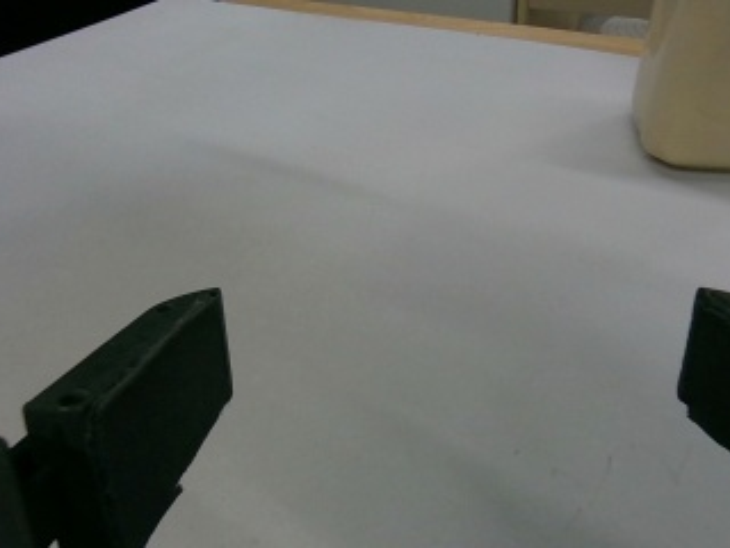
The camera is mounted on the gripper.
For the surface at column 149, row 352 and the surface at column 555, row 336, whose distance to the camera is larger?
The surface at column 555, row 336

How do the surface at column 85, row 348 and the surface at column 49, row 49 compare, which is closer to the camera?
The surface at column 85, row 348

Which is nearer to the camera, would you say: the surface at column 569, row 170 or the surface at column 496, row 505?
The surface at column 496, row 505

